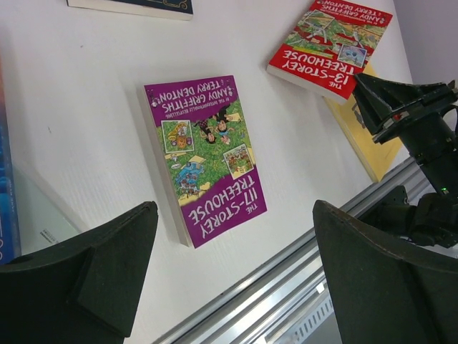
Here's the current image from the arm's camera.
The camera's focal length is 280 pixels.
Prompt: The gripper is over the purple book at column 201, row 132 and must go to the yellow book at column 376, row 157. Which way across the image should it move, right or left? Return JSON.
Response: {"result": "right"}

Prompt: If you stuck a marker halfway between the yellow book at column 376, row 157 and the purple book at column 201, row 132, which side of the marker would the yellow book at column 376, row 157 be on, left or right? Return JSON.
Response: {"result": "right"}

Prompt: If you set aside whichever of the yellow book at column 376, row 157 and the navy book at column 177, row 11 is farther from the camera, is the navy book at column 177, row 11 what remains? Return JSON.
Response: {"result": "yes"}

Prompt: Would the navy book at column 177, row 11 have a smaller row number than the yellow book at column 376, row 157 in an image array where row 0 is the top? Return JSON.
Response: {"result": "yes"}

